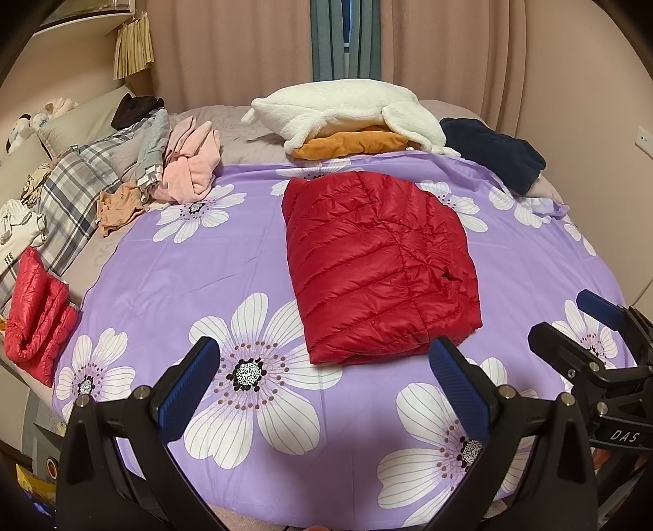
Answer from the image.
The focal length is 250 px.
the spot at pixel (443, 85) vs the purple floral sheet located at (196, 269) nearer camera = The purple floral sheet located at (196, 269).
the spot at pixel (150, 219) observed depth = 20.6 inches.
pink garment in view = Yes.
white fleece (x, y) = (347, 112)
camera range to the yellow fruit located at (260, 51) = Not in view.
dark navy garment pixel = (494, 153)
